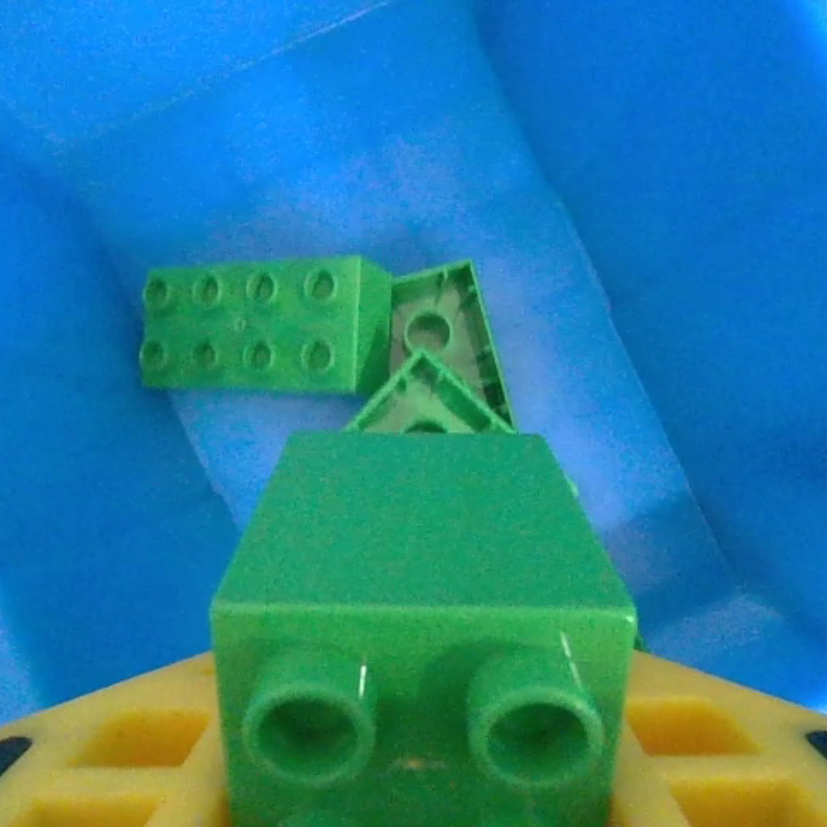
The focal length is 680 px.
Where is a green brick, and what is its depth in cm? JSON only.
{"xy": [422, 615], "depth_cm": 5.2}
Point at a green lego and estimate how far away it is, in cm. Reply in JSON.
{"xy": [438, 314], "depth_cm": 17.4}
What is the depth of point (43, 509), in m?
0.113
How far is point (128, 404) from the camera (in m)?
0.161
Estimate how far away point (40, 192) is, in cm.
16.7
